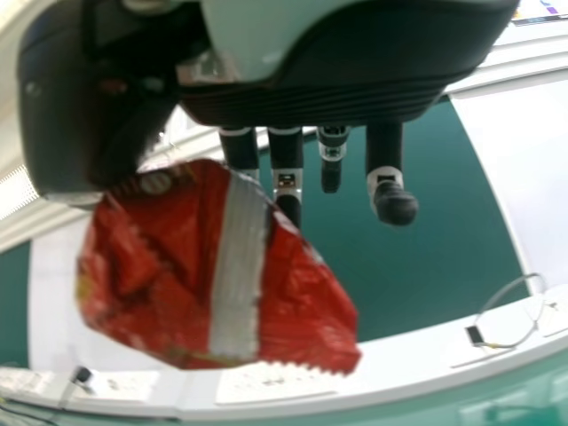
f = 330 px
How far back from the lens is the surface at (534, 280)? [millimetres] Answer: Roughly 453 mm.
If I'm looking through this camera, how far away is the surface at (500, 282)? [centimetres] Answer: Roughly 46.9 cm.
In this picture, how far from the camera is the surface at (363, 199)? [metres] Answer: Roughly 0.575 m.
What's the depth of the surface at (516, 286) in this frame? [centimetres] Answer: Roughly 45.9 cm.
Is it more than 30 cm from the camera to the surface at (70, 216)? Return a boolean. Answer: True
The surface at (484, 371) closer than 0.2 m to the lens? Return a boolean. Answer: False
